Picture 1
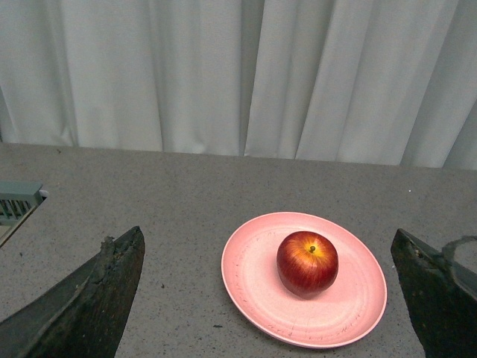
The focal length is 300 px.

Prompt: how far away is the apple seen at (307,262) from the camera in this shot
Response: 365 mm

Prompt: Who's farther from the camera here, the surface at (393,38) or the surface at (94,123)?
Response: the surface at (94,123)

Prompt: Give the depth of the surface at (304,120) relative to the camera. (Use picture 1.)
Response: 682 mm

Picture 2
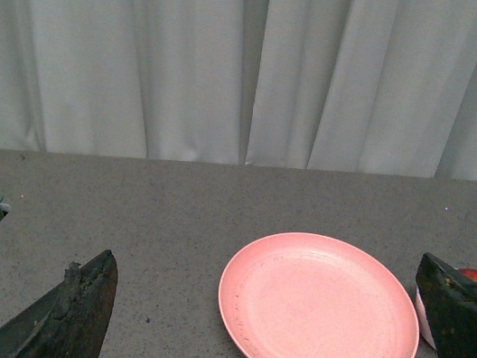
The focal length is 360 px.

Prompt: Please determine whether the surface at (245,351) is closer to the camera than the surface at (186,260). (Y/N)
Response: Y

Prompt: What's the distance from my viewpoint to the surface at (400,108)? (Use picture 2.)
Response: 670 mm

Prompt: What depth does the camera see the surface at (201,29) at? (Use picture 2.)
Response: 607 mm

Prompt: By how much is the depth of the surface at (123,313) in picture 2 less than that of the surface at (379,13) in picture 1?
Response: 150 mm

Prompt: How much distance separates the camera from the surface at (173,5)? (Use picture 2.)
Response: 593 mm

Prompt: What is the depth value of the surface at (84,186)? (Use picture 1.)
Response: 595 mm

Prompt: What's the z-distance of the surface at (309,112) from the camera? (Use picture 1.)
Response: 649 mm

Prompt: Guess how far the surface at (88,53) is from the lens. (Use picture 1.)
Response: 605 mm

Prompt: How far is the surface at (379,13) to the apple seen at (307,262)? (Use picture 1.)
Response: 496 mm

